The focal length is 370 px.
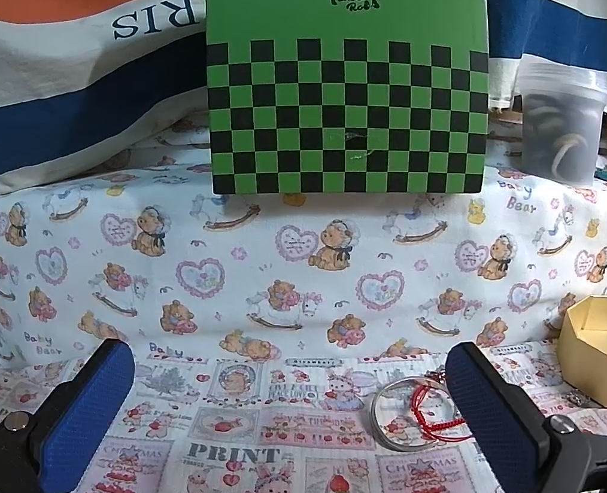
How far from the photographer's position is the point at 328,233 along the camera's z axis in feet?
0.823

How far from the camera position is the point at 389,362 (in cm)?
27.8

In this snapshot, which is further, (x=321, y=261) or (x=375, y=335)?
(x=375, y=335)

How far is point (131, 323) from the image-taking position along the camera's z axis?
27.5 centimetres

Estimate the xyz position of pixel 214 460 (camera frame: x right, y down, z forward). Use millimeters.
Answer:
(-50, 125, 183)

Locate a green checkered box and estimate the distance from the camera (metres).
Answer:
(346, 88), 0.195 metres

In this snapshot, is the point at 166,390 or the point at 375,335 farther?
the point at 375,335

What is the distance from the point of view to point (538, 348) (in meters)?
0.275

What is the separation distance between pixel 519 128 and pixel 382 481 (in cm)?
36.3

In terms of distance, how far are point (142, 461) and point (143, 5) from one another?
318 millimetres

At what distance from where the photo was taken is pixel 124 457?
17.8 centimetres

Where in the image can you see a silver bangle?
[400,417]

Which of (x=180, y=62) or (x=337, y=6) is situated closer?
(x=337, y=6)

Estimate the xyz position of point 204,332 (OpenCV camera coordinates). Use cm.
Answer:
(-7.7, 6.8, 27.7)

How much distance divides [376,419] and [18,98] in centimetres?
35.1

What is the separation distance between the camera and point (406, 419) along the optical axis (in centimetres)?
22.1

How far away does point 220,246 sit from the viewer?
252 mm

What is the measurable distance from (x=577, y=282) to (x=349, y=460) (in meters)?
0.258

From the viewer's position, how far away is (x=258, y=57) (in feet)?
0.614

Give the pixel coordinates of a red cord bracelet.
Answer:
[430,411]

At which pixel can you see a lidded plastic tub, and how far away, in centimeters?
(562, 124), 24.5 centimeters
